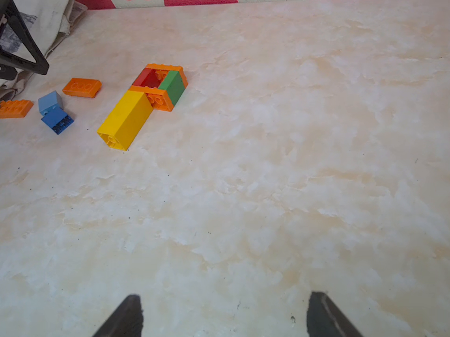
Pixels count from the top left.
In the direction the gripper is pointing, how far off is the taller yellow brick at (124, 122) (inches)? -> 11.0
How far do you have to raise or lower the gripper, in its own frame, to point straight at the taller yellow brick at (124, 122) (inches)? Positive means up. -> -1.2
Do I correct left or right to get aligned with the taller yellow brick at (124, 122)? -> left
